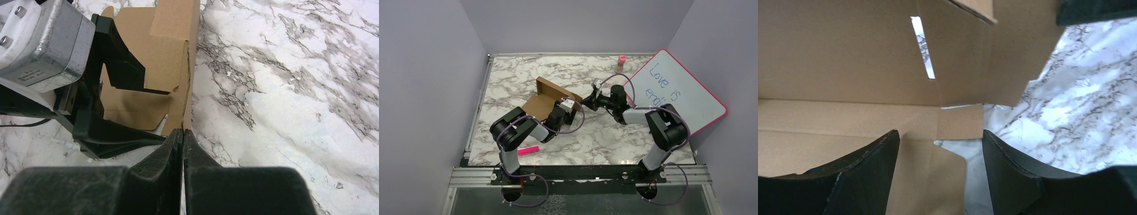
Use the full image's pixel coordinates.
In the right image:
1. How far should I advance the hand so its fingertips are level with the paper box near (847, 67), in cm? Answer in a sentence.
Looking down the gripper's axis, the fingertips are behind the paper box near (847, 67) by 1.8 centimetres.
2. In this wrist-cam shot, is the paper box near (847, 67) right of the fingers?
No
